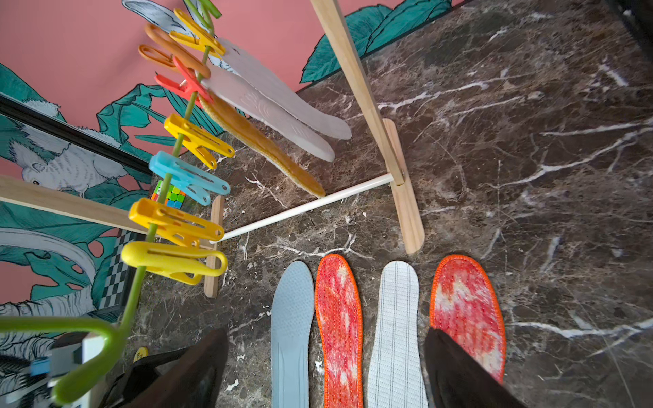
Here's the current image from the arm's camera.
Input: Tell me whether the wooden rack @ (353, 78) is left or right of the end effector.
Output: right
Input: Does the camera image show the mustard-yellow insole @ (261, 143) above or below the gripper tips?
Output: above
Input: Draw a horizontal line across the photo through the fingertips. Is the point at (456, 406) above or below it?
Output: below
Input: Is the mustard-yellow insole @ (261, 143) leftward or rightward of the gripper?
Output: left
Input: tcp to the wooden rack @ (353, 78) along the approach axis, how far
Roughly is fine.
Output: 0.15 meters
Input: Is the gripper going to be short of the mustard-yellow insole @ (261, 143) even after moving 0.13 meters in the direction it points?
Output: yes
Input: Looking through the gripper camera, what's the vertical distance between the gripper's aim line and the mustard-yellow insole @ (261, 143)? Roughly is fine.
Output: up by 0.03 meters
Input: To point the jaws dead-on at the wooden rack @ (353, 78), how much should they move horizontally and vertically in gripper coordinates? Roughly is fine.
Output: right by 0.02 meters / up by 0.09 meters
